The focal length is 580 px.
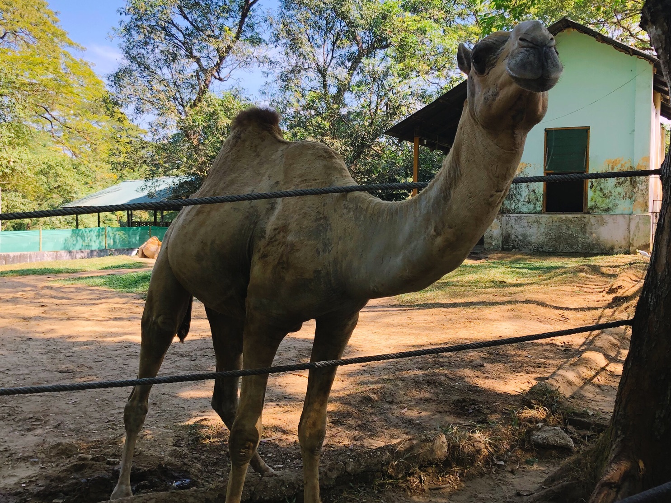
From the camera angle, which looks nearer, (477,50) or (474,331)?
(477,50)

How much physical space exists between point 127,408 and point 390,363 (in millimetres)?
3515

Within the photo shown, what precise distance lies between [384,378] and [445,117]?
482 inches

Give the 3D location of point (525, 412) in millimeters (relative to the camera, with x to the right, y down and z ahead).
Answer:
(1514, 1285, 4485)

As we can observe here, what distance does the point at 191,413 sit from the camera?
523 cm

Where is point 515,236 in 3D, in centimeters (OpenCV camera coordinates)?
(575, -47, 1803)

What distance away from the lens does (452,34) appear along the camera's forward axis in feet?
81.8

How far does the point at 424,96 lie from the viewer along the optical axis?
23325mm

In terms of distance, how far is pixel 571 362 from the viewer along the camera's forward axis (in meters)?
5.89

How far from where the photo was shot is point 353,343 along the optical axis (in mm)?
7671

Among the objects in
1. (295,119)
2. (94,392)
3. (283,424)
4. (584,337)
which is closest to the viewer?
(283,424)

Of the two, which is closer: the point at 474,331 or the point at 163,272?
the point at 163,272

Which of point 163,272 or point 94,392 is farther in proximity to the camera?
point 94,392

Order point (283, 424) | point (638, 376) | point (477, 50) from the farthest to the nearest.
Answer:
point (283, 424), point (638, 376), point (477, 50)

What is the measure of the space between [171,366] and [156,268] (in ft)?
11.3

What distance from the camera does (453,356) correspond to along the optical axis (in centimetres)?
687

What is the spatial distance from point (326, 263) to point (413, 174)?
15.3 meters

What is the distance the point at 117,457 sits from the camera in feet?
13.7

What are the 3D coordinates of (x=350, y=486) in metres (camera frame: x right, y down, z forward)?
(0.10, 1.48, 3.60)

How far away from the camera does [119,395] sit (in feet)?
18.9

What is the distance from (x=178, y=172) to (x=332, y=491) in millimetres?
21058

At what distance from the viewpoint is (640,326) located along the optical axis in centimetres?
282

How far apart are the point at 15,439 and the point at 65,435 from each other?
13.4 inches
